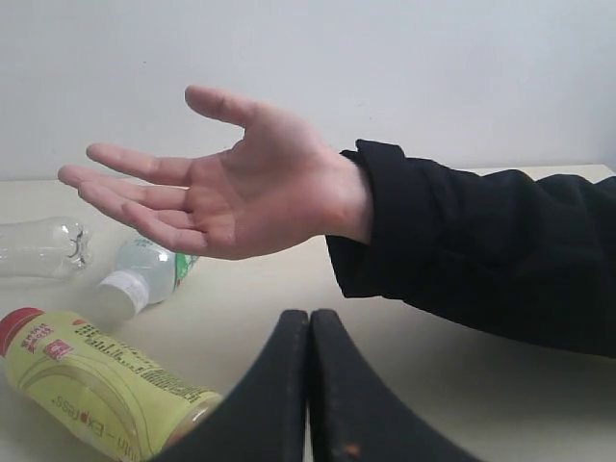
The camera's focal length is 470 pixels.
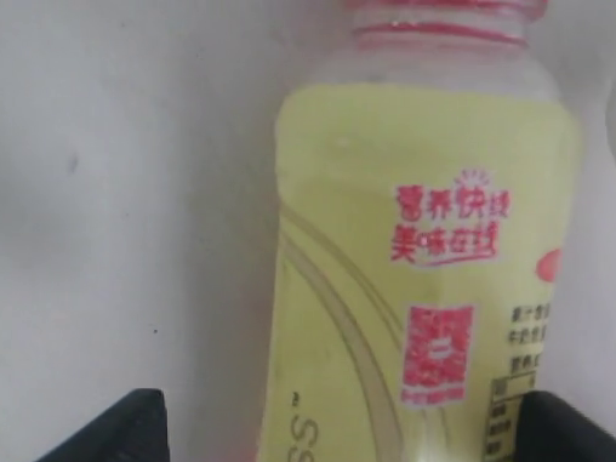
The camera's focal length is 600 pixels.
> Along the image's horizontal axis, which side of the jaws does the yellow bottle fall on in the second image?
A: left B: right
B
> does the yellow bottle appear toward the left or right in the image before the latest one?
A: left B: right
A
